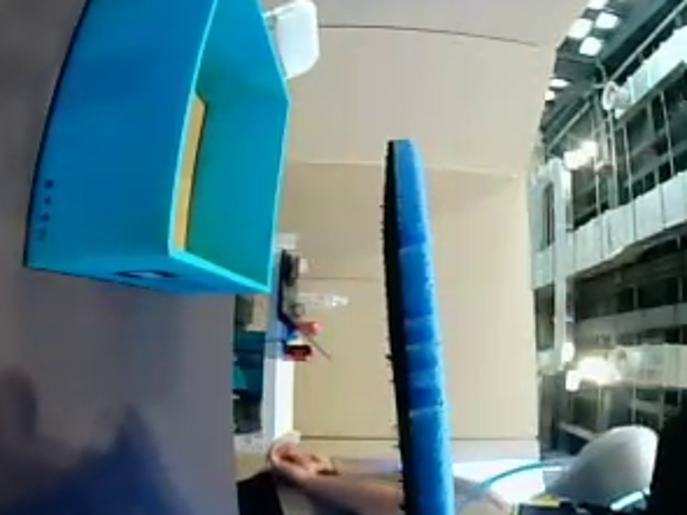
Input: How much farther from the viewer is point (450, 385) than point (82, 159), in feet? Answer in JSON.
Output: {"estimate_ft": 6.4}
Input: Estimate, in the real 3D scene, the distance from point (147, 73) to point (508, 143). In feet, please. Answer in JSON.
Output: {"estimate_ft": 8.3}
Input: Check which of point (657, 101) and point (143, 415) is farther from the camera. Answer in JSON.
Output: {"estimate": "point (657, 101)"}
Input: How far back from the lens is point (508, 143), in feet? Answer in JSON.
Output: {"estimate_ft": 8.5}
Input: Point (147, 73) and point (550, 276): which one is nearer to the camera? Answer in JSON.
Output: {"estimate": "point (147, 73)"}
Input: How far off is point (143, 415) from point (657, 101), in feet? Answer in JSON.
Output: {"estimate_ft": 19.5}
